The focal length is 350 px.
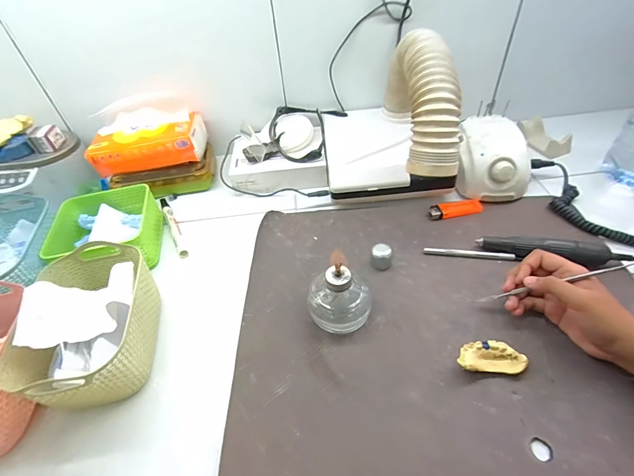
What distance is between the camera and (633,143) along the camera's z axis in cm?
50.6

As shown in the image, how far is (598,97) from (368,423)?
0.657 meters

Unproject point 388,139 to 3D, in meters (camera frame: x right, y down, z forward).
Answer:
(0.114, -0.157, 0.550)

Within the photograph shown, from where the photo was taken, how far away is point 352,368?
0.376m

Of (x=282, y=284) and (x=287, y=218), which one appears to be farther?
(x=287, y=218)

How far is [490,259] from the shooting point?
18.18 inches

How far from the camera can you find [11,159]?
0.554 meters

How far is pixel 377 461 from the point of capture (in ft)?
1.036

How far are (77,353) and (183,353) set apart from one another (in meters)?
0.105

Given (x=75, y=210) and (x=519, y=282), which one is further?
(x=75, y=210)

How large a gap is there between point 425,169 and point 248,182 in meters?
0.297

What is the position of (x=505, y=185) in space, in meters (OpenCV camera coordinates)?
(0.277, -0.077, 0.508)

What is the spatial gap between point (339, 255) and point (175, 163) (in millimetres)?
347

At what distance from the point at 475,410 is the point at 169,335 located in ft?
1.150

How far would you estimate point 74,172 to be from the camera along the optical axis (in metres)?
0.593

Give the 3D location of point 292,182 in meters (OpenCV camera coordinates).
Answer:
(-0.041, -0.094, 0.587)

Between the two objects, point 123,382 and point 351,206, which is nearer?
point 123,382

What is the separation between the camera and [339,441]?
0.331 meters

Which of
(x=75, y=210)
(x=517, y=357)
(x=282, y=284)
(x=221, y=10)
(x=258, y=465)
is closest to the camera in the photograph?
(x=258, y=465)

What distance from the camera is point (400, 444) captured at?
1.057ft

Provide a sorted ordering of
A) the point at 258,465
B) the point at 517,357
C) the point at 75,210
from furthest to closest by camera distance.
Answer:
the point at 75,210 > the point at 517,357 > the point at 258,465

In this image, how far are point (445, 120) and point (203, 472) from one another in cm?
44.3

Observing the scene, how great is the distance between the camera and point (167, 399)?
1.228 feet
